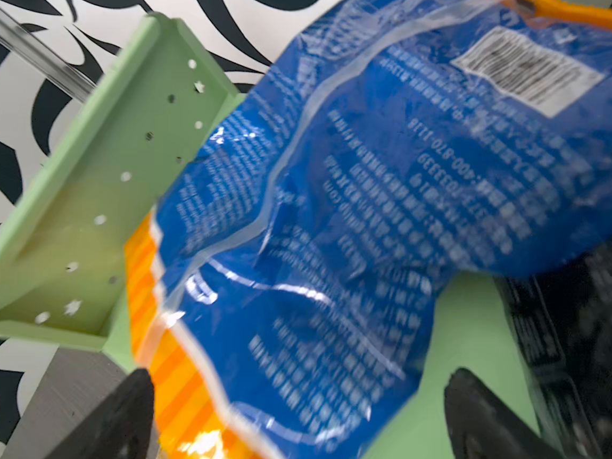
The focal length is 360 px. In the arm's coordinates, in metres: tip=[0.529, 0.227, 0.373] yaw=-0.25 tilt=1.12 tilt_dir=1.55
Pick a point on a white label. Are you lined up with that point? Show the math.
White label: pixel (546, 79)
Where the gripper would land if lowered vertically: (338, 396)
Error right in the picture: about 0.085 m
Error up in the picture: about 0.076 m
Picture right, in the arm's axes = (cos(yaw), sin(yaw)) = (cos(-0.25), sin(-0.25)) = (0.969, -0.247)
Picture up, in the arm's axes = (-sin(yaw), cos(yaw)) = (0.247, 0.969)
Move = error right * picture right + error up * picture up = 0.085 * (0.969, -0.247) + 0.076 * (0.247, 0.969) = (0.101, 0.053) m
Target = tip + move = (0.529, 0.227) + (0.101, 0.053) = (0.630, 0.280) m
Distance to move = sqrt(0.101^2 + 0.053^2) = 0.114 m
Lined up (within 0.02 m)? 0.114 >= 0.02, so no
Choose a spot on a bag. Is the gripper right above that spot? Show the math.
Bag: pixel (471, 121)
Where the gripper would land if lowered vertically: (338, 396)
Error right in the picture: about 0.060 m
Error up in the picture: about 0.067 m
Picture right, in the arm's axes = (cos(yaw), sin(yaw)) = (cos(-0.25), sin(-0.25)) = (0.969, -0.247)
Picture up, in the arm's axes = (-sin(yaw), cos(yaw)) = (0.247, 0.969)
Move = error right * picture right + error up * picture up = 0.060 * (0.969, -0.247) + 0.067 * (0.247, 0.969) = (0.075, 0.050) m
Target = tip + move = (0.529, 0.227) + (0.075, 0.050) = (0.604, 0.277) m
Distance to move = sqrt(0.075^2 + 0.050^2) = 0.090 m
Lined up (within 0.02 m)? 0.090 >= 0.02, so no
